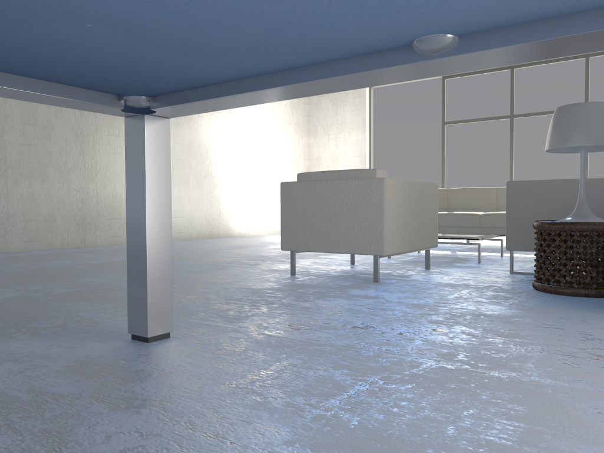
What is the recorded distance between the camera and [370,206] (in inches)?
117

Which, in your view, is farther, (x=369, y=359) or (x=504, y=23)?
(x=369, y=359)

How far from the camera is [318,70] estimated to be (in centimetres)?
120

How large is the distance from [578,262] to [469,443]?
184cm

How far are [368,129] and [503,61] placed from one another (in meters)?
7.96

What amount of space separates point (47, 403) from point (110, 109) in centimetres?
83

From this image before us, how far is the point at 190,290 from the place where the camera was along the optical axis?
272cm

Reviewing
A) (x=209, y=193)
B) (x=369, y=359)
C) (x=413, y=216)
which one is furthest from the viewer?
(x=209, y=193)

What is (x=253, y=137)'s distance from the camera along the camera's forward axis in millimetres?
8285

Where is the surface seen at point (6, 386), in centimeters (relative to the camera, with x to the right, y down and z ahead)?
(-71, 38, 125)

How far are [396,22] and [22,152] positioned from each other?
17.7ft

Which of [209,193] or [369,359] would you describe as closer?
[369,359]

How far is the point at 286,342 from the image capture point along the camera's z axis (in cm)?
165

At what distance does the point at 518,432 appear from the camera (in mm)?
982

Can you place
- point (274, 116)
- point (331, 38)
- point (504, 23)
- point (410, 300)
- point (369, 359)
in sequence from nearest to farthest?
1. point (504, 23)
2. point (331, 38)
3. point (369, 359)
4. point (410, 300)
5. point (274, 116)

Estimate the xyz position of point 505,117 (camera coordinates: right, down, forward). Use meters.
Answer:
(2.97, -1.59, 7.64)

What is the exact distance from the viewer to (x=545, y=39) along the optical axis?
921 millimetres

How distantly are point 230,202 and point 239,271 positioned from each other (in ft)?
14.5

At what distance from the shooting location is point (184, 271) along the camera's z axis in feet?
11.6

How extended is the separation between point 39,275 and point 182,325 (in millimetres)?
1914

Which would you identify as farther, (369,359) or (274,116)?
(274,116)

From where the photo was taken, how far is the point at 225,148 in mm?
7773

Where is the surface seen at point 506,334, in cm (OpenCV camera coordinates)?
(68, 36, 175)
